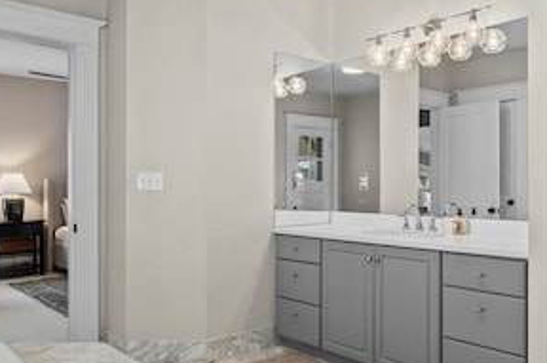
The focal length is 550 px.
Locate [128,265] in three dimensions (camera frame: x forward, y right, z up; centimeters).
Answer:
(338, -84, -50)

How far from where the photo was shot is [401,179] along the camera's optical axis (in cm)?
345

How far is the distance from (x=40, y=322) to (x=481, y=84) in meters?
3.87

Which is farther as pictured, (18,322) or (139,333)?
(18,322)

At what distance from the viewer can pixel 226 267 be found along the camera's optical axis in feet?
11.5

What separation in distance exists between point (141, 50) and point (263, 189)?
44.3 inches

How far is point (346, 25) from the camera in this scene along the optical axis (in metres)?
3.93

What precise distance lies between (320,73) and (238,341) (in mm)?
1919

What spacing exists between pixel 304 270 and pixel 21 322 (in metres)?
2.59

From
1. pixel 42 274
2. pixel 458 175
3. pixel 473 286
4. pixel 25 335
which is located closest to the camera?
pixel 473 286

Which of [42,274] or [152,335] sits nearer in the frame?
[152,335]

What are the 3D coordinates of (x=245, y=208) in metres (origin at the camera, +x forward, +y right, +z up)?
(3.61, -0.16, -0.18)

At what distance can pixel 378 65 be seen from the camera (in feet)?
11.9

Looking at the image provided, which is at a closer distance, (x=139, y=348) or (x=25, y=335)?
(x=139, y=348)

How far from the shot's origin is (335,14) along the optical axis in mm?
4050

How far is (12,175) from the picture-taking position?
709cm

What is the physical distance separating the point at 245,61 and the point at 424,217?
1.52 meters

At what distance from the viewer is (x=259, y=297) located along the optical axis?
3.63 meters

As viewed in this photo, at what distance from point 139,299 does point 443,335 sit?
5.92 ft

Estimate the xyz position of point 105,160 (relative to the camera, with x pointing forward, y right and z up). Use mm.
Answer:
(3641, -1030, 123)

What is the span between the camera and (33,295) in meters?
5.77

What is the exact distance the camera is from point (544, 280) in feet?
7.02

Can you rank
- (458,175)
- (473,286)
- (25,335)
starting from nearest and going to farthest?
(473,286), (458,175), (25,335)
